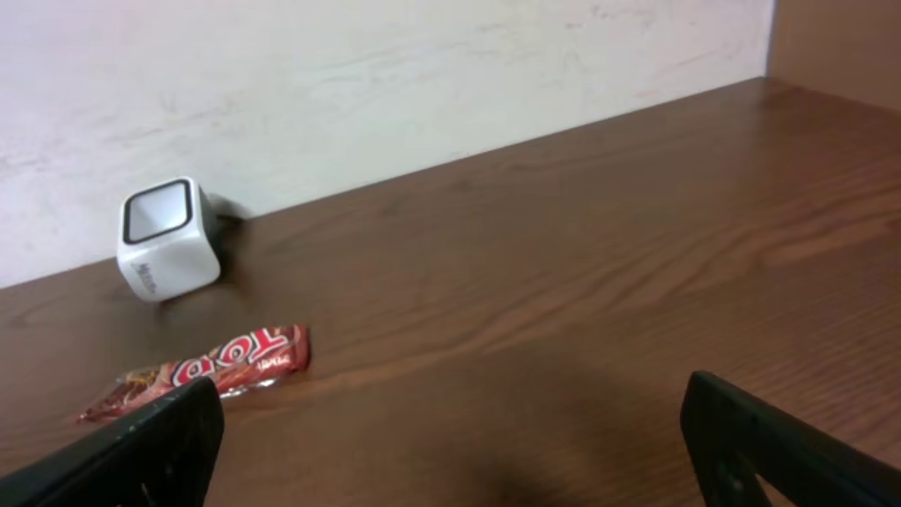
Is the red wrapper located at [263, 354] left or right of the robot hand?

The answer is left.

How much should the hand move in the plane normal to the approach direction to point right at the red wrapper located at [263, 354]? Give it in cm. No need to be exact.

Go 14 cm to the left and 14 cm down.

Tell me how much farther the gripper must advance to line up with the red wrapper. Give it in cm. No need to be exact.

Looks like 20 cm.

